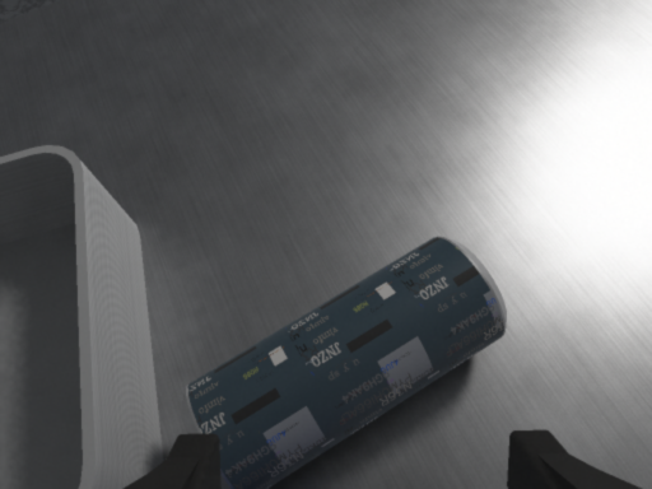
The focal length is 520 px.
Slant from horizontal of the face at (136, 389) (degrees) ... 90°
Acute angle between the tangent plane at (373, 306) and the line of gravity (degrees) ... 77°
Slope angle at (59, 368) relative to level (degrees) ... 0°
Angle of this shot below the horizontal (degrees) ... 61°
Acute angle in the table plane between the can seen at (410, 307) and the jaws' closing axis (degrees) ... 30°
